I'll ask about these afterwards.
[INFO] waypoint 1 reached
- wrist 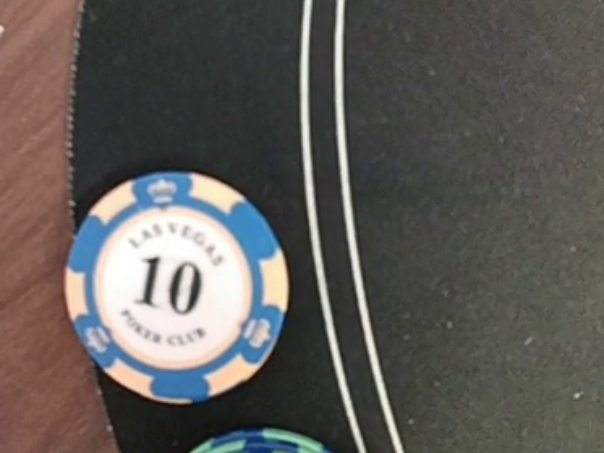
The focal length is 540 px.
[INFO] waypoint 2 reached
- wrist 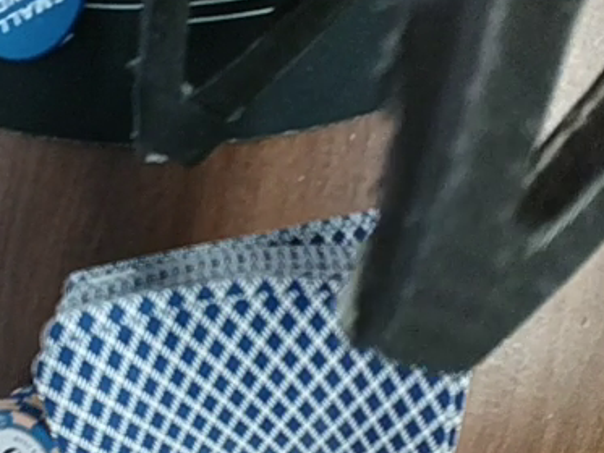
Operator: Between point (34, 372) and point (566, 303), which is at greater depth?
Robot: point (566, 303)
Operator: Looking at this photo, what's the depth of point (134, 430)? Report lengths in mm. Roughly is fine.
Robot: 67 mm
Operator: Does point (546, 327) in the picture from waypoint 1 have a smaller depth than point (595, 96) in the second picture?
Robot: no
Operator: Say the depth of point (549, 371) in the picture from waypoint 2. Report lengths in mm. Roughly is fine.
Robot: 197 mm
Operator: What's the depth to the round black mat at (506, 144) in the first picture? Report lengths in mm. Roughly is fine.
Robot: 96 mm
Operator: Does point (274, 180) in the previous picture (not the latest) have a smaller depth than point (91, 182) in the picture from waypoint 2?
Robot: yes
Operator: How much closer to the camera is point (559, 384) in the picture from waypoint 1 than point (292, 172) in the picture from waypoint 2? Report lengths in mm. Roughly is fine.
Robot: 96 mm
